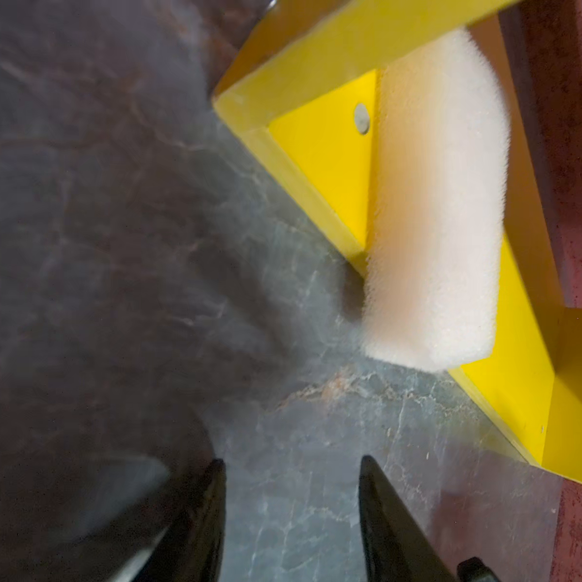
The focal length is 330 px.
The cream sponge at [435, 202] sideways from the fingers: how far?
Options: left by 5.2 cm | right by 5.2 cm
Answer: right by 5.2 cm
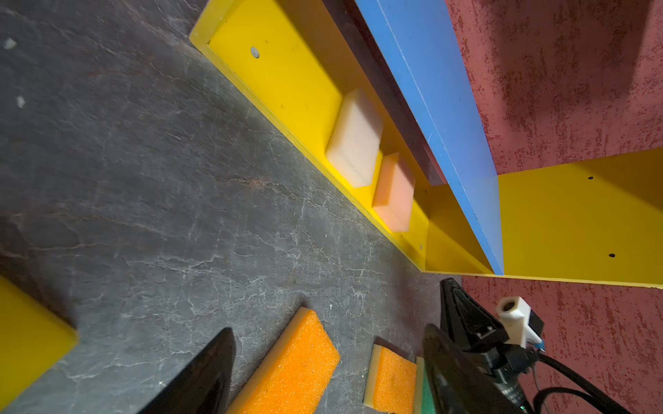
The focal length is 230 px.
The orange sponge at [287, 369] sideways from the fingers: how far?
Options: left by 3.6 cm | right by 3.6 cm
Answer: left by 3.6 cm
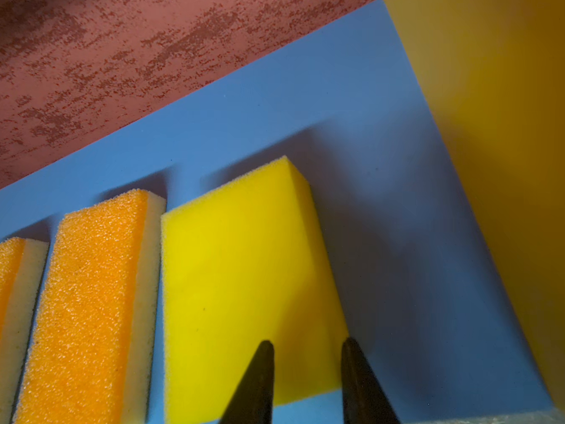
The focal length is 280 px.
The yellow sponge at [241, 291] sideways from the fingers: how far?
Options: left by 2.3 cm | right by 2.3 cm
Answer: left by 2.3 cm
